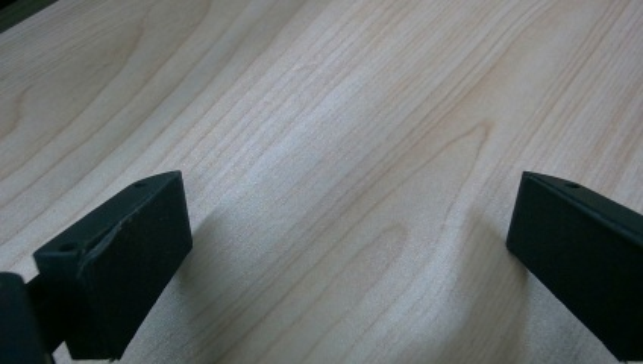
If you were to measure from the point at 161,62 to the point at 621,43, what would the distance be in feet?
0.752

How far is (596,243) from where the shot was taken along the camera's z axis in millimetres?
69

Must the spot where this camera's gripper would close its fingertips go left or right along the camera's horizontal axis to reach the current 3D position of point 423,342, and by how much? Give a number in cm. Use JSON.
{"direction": "right", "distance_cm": 2.6}

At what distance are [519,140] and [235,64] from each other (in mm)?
135

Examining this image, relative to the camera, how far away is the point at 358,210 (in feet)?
0.431

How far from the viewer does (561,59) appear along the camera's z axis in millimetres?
161

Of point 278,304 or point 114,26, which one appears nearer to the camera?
point 278,304

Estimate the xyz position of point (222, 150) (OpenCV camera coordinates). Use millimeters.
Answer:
(-43, -14, 142)

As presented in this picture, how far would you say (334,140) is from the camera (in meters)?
0.143

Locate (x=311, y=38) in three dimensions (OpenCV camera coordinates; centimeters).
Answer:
(-0.5, -7.2, 16.4)

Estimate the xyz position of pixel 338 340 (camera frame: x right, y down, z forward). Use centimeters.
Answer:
(0.6, 5.5, 11.4)

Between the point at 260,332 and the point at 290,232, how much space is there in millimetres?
37

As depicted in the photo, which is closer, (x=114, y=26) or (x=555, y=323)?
(x=555, y=323)

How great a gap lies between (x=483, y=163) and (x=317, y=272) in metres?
0.082

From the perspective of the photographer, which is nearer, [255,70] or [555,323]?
[555,323]

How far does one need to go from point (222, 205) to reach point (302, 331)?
5.7 cm

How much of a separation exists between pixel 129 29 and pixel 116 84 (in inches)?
1.36

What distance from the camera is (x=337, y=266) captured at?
0.123m

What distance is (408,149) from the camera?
139mm

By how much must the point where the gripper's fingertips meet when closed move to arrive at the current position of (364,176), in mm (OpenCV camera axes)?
(8, -10, 23)

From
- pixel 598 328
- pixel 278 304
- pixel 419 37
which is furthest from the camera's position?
pixel 419 37

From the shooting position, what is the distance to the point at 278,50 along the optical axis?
16.3 cm

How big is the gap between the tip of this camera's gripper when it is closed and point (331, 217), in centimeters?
1.9

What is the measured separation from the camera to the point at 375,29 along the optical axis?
168 mm

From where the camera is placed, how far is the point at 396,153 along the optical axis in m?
0.138

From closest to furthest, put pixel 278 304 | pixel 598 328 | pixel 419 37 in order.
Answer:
pixel 598 328 → pixel 278 304 → pixel 419 37

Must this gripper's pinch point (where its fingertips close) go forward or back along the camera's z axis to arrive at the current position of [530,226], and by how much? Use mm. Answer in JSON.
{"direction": "back", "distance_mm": 25}
